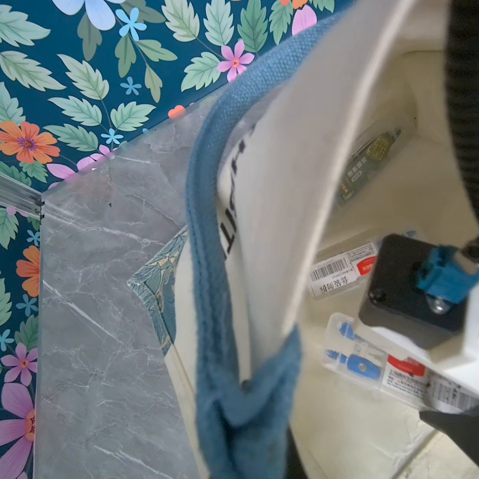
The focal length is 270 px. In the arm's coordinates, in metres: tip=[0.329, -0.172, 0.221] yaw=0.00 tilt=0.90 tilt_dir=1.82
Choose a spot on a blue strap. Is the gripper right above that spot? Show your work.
Blue strap: pixel (242, 418)
Where the gripper would land: (323, 371)
Error right in the picture ~ 0.005 m (as if seen from straight overhead; perspective puts the point's pixel left of the landing spot)
Error up in the picture ~ -0.002 m
Picture right, in the arm's axes = (cos(yaw), sin(yaw)) = (cos(0.00), sin(0.00)) = (1.000, 0.000)
Picture up, in the arm's axes = (-sin(yaw), cos(yaw)) = (0.000, 1.000)
Move = error right * picture right + error up * picture up = 0.005 * (1.000, 0.000) + (-0.002) * (0.000, 1.000) = (0.005, -0.002) m
Target = tip + move = (0.329, -0.172) + (0.005, -0.002) = (0.334, -0.174) m
Distance to move = sqrt(0.005**2 + (-0.002)**2) = 0.005 m
Lined up (within 0.02 m)? 0.005 < 0.02, so yes
